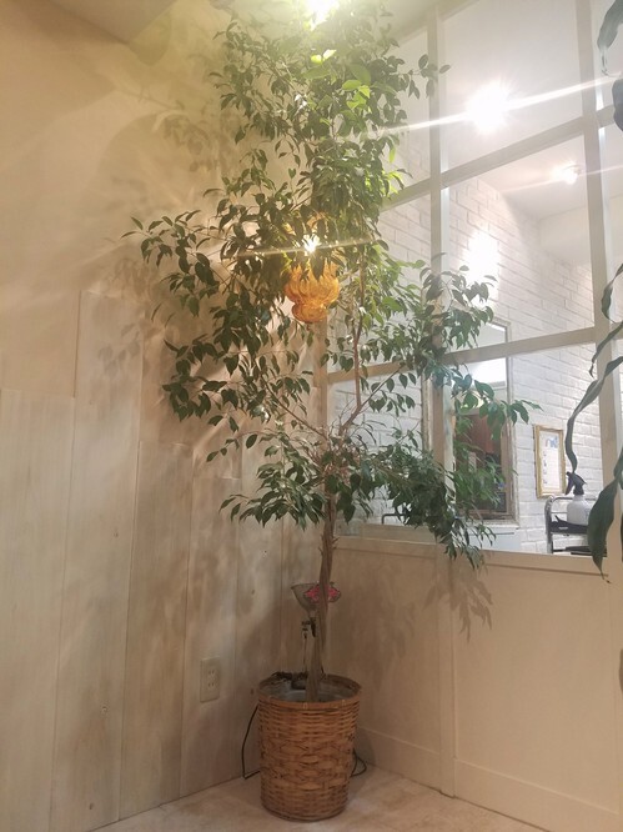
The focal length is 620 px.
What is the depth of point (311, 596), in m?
1.860
